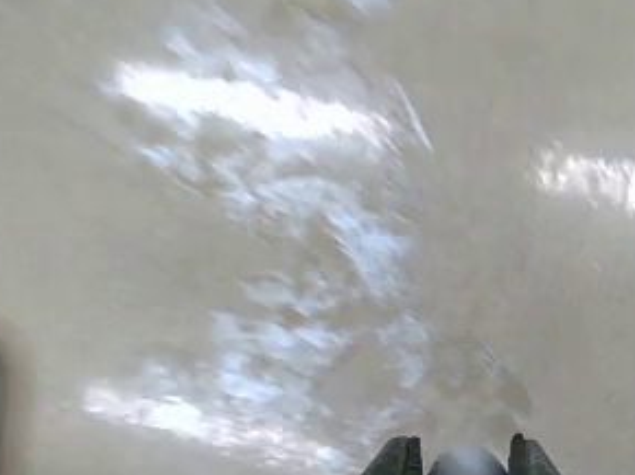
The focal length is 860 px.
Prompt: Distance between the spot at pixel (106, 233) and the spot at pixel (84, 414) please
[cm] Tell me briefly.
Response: ~6 cm

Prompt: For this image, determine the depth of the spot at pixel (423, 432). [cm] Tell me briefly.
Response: I'd say 25 cm.

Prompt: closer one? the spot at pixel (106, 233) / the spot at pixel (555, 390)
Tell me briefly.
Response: The spot at pixel (555, 390), it seems.

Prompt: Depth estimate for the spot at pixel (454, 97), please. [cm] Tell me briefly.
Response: It's roughly 25 cm from the lens.

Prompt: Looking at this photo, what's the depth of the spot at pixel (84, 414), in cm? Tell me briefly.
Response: I'd estimate 28 cm.

